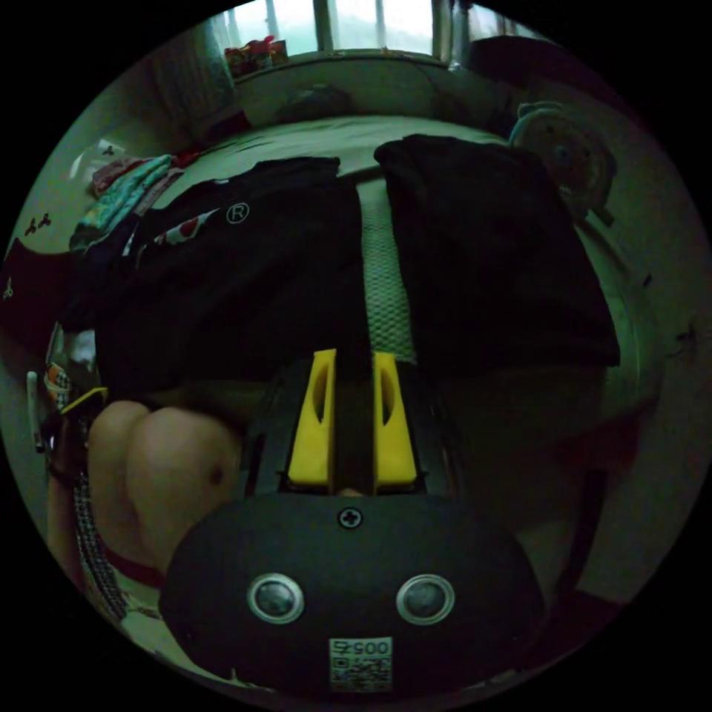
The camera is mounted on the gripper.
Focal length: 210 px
**Pixel (388, 369) is how far from pixel (351, 343)? (in centimetres)**
roughly 10.1 cm

**What is the range offset of pixel (351, 343) behind pixel (532, 281)? (in centimetres)**
roughly 7.7 cm

**Which is closest to the camera between pixel (388, 369) and pixel (393, 464)?**
pixel (393, 464)

**Estimate the real-world distance between pixel (532, 281) and pixel (308, 273). (in centimetres)**
roughly 22.4 cm

**closer one? pixel (308, 273) / pixel (250, 196)**
pixel (308, 273)

